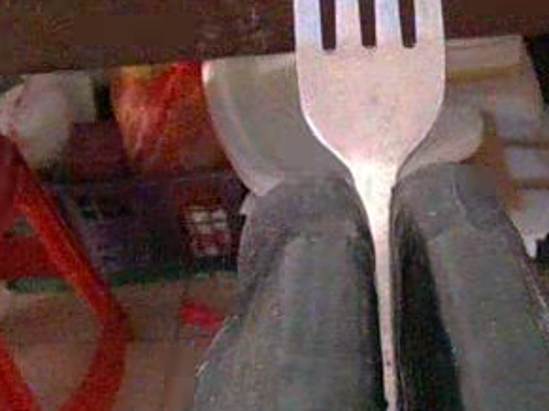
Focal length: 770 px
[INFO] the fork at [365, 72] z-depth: 4.5 in
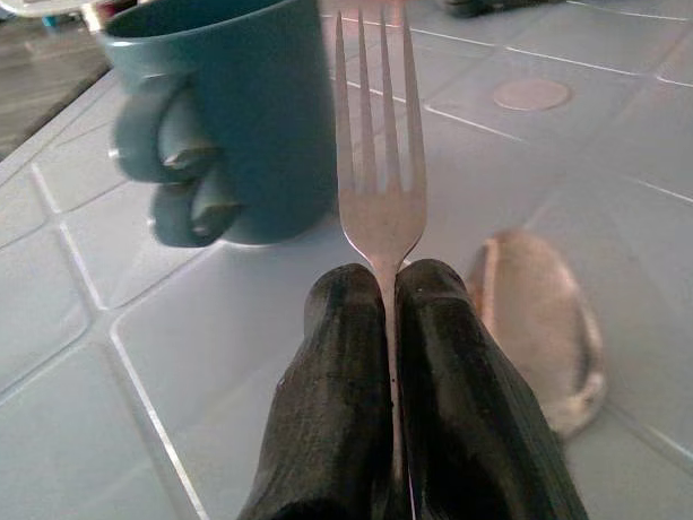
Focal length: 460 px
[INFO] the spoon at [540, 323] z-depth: 5.1 in
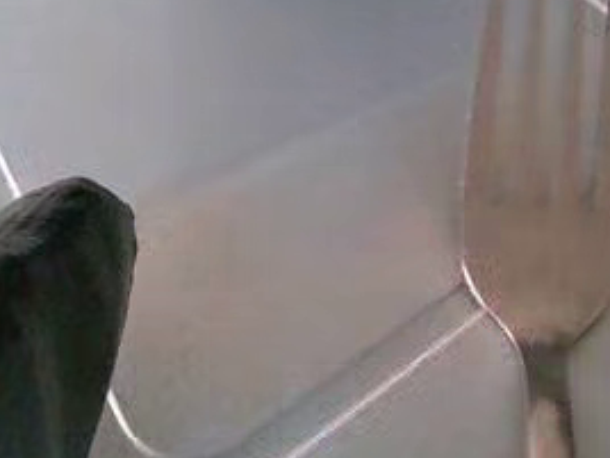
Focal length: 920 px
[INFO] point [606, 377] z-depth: 4.4 in
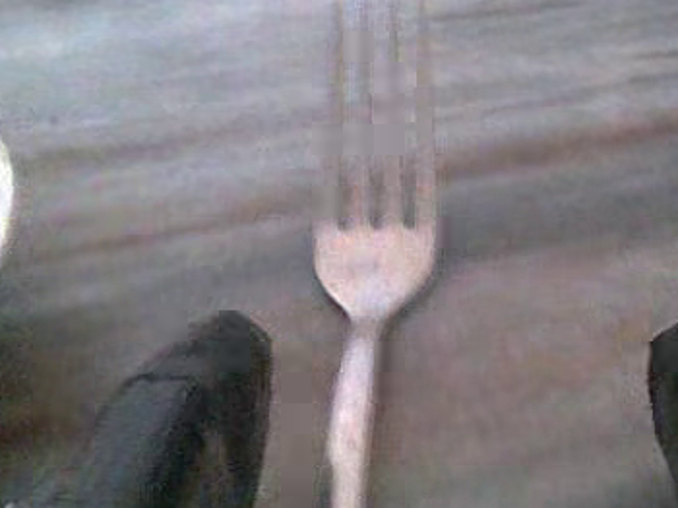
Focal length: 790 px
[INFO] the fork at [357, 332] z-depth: 4.8 in
